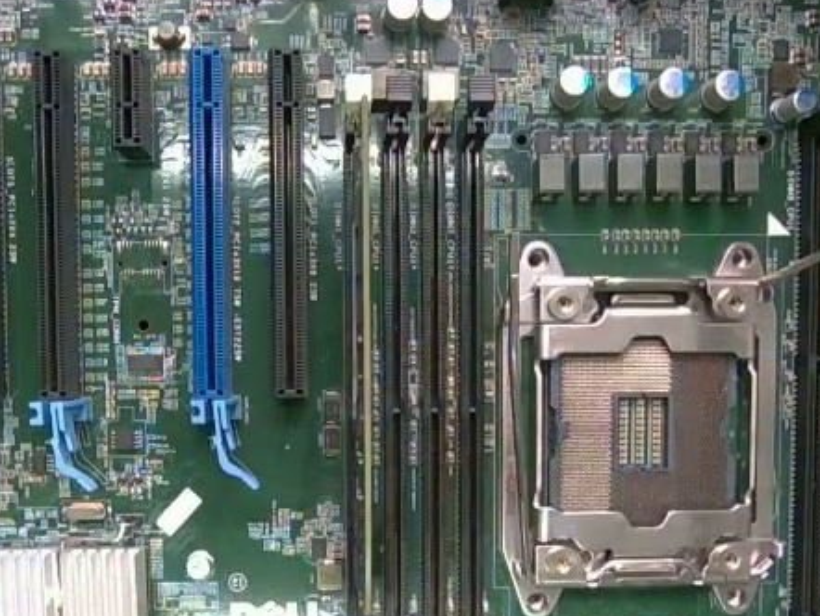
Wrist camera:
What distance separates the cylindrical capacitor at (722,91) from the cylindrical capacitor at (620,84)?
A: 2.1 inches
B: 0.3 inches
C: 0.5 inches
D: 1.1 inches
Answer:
D
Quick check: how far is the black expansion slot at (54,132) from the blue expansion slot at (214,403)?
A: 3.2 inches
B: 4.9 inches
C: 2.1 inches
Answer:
A
